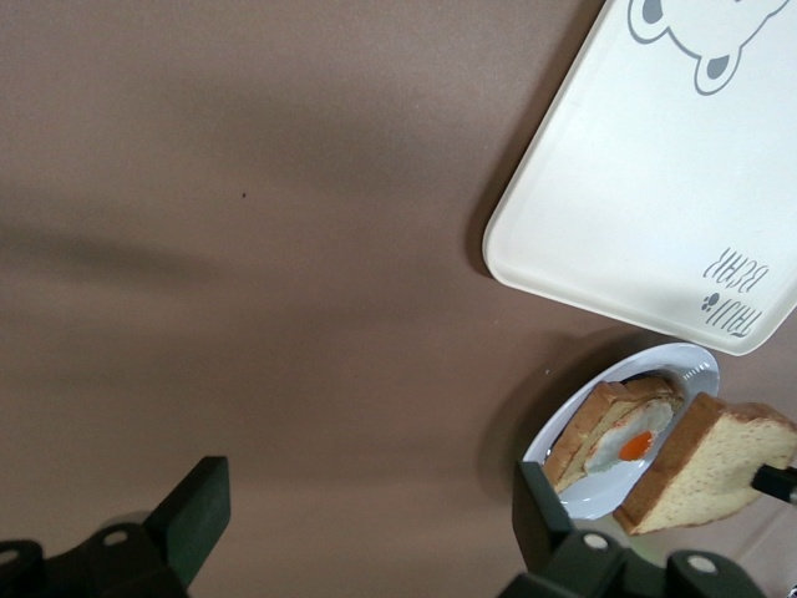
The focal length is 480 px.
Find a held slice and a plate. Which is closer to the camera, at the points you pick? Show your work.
Held slice: at (704, 467), depth ≈ 36.0 cm
Plate: at (679, 368), depth ≈ 40.9 cm
Depths: 36.0 < 40.9
Answer: held slice
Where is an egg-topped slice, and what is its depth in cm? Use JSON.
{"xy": [628, 441], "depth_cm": 39.8}
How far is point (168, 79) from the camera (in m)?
0.196
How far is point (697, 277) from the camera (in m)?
0.398
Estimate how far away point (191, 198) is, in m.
0.222
